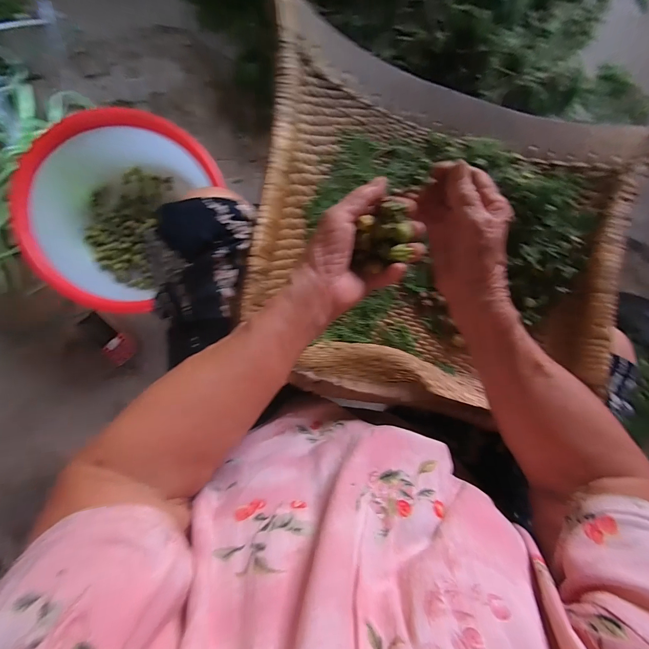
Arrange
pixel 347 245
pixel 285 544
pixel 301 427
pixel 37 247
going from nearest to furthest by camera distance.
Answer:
pixel 285 544 → pixel 347 245 → pixel 301 427 → pixel 37 247

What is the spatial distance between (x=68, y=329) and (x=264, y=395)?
2.301ft

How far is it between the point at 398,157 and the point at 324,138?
0.338 feet

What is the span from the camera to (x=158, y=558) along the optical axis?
179 mm

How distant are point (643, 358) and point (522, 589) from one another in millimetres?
796

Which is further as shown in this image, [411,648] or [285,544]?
[285,544]

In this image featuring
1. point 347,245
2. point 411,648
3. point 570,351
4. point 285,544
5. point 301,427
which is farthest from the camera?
point 570,351

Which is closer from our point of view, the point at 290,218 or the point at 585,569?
the point at 585,569

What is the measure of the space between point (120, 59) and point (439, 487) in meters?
0.997

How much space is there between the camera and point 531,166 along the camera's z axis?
0.448 metres

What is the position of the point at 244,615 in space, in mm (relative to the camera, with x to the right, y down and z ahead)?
(-42, 155, 174)

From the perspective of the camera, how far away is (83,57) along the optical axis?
68.9 cm

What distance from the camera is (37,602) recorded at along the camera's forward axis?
147 mm

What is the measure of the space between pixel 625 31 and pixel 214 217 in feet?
3.784

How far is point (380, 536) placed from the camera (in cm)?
22.8

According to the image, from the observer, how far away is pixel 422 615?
18.1 centimetres

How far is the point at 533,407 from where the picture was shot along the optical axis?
274mm

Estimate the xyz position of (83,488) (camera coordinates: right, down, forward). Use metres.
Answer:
(-0.147, 0.100, 0.199)

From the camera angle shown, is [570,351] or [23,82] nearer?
[570,351]

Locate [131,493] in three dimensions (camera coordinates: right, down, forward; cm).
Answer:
(-11.6, 10.2, 19.7)

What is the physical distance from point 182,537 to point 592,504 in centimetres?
29.2

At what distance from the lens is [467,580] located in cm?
20.1

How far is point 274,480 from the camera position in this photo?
268mm
